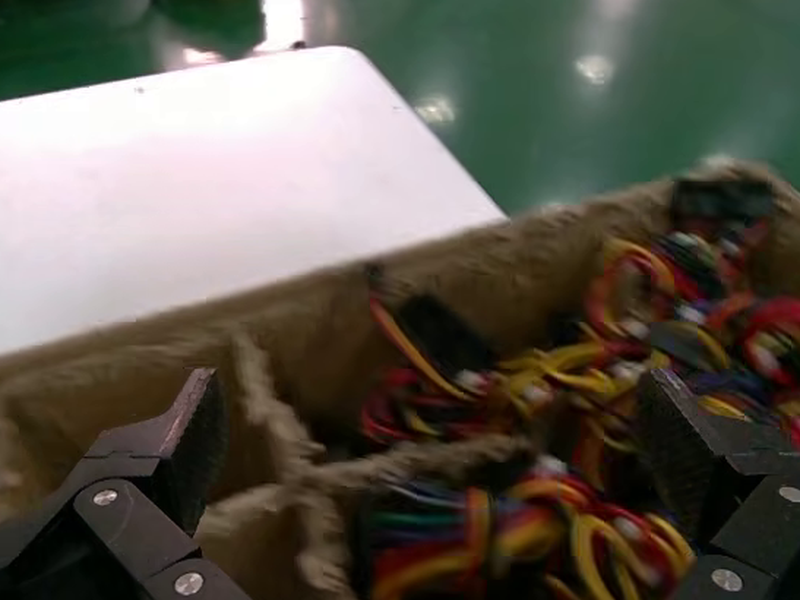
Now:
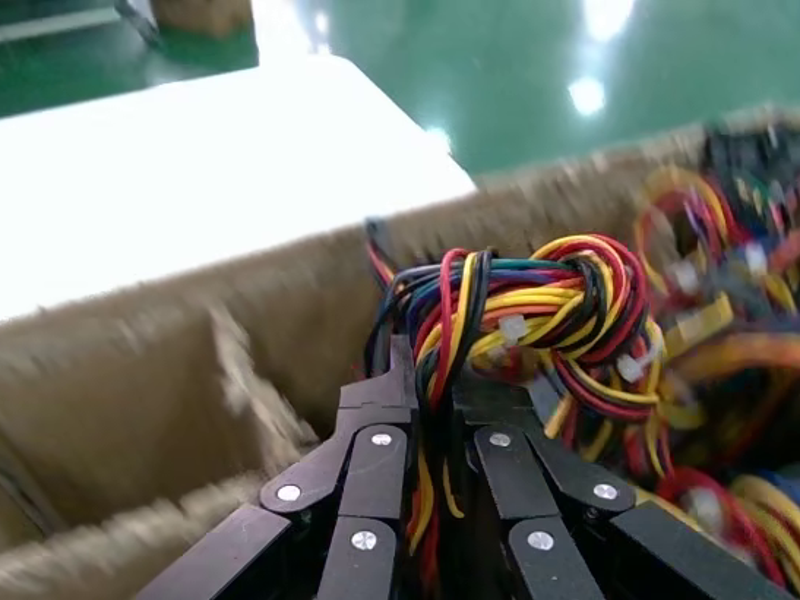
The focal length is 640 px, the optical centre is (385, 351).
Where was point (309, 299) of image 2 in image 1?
[320, 326]
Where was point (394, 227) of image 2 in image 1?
[393, 268]
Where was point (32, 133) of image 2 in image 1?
[46, 109]
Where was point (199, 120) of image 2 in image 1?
[209, 102]
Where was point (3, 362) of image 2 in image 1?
[64, 375]
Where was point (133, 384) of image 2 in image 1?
[170, 393]
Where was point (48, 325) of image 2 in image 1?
[103, 347]
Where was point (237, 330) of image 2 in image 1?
[259, 354]
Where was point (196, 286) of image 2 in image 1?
[223, 313]
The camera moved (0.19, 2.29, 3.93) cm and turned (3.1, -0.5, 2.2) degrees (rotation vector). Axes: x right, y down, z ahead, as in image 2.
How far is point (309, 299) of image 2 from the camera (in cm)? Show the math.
Same point in image 1: (320, 326)
Lens distortion: small
Without the rotation = (320, 326) rotated by (-3.1, 0.5, -2.2) degrees = (325, 363)
Disparity in y = 363 - 299 = 64 px
Pixels from centre = 363 - 351 = 12 px
Depth = (focal length × move down - pixels from centre × move ahead) / disparity = (640 × 2.29 - 12 × 3.93) / 64 = (1465.6 - 47.16) / 64 = 1418.44 / 64 = 22.2 cm
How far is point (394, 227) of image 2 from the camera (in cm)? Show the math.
Same point in image 1: (393, 268)
Lens distortion: small
Without the rotation = (393, 268) rotated by (-3.1, 0.5, -2.2) degrees = (396, 303)
Disparity in y = 303 - 227 = 76 px
Pixels from centre = 303 - 351 = -48 px
Depth = (focal length × move down - pixels from centre × move ahead) / disparity = (640 × 2.29 - (-48) × 3.93) / 76 = (1465.6 - (-188.64)) / 76 = 1654.24 / 76 = 21.8 cm
